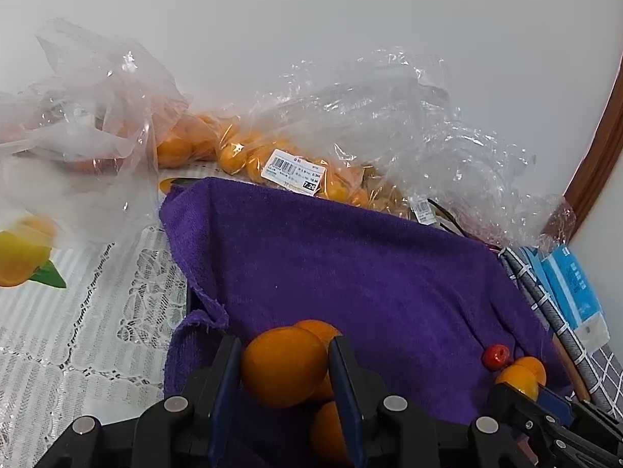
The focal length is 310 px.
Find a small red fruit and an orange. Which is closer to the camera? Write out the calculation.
Small red fruit: pixel (497, 356), depth ≈ 20.6 cm
Orange: pixel (285, 365), depth ≈ 10.5 cm
Depths: 10.5 < 20.6
Answer: orange
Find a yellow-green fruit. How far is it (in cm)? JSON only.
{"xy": [16, 254], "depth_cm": 15.0}
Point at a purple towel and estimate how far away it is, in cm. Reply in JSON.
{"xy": [420, 298], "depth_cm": 25.4}
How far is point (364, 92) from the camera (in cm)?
34.1
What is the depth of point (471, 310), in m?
0.259
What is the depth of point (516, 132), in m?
0.394
